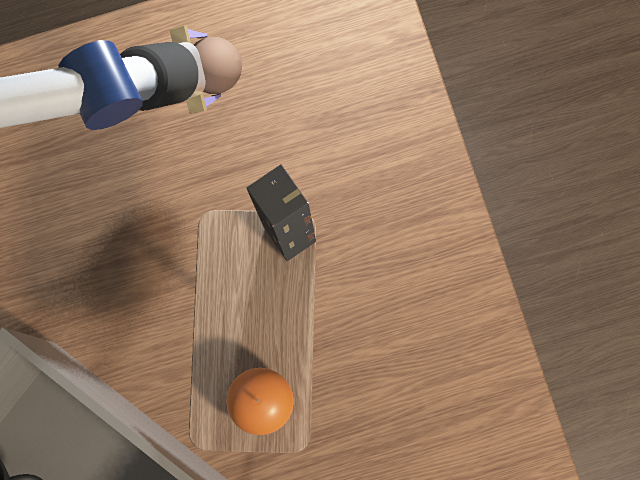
Input: Is the distance from the camera to the ball at [219, 64] smaller than the distance from the camera to the box at [283, 212]?
Output: No.
Input: In three-dimensional space, how far apart are the ball at [219, 64] and pixel [74, 476] in metres? Number only.
Output: 0.55
Input: How far off is pixel [579, 19] from whoever took this picture in metres? Number only.
Output: 2.27
Input: So how far away from us is pixel [89, 433] in this picture in metres? Number only.
Output: 1.43
Input: What is the direct line distance between the box at [283, 212] and pixel [102, 380] in metres? Number only.
Output: 0.55
Input: whats closer to the camera pixel [274, 320] or pixel [141, 38]
Output: pixel [274, 320]
